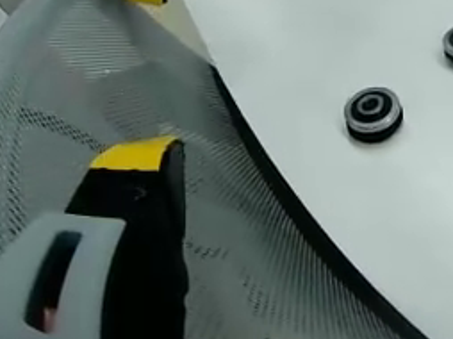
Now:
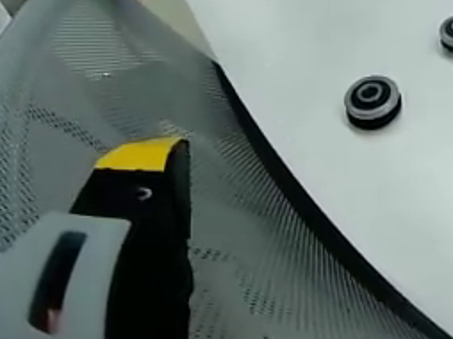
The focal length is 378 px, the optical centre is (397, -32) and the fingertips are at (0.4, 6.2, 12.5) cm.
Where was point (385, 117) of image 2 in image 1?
[386, 131]
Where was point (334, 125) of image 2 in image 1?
[333, 137]
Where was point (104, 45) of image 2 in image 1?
[102, 45]
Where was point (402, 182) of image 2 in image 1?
[403, 195]
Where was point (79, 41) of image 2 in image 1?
[77, 42]
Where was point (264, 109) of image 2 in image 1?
[262, 117]
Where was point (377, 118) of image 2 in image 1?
[377, 132]
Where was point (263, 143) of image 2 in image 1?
[260, 152]
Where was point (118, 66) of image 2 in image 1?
[115, 67]
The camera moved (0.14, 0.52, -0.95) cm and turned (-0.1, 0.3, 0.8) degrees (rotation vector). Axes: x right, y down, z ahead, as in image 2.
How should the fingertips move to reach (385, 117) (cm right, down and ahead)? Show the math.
In image 1: (386, 131)
Lens distortion: too large to triangulate
Depth ≈ 25.6 cm
Right of the camera ≈ -0.8 cm
Down from the camera ≈ 10.7 cm
Offset = (right, down, depth) - fingertips = (-0.8, 10.7, 25.6) - (0.4, 6.2, 12.5) = (-1.2, 4.5, 13.1) cm
Between the fingers? no
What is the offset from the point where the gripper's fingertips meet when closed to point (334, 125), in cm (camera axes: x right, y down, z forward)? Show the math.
In image 1: (333, 137)
Lens distortion: too large to triangulate
Depth ≈ 27.0 cm
Right of the camera ≈ -4.9 cm
Down from the camera ≈ 12.1 cm
Offset = (right, down, depth) - fingertips = (-4.9, 12.1, 27.0) - (0.4, 6.2, 12.5) = (-5.3, 5.9, 14.5) cm
Between the fingers? no
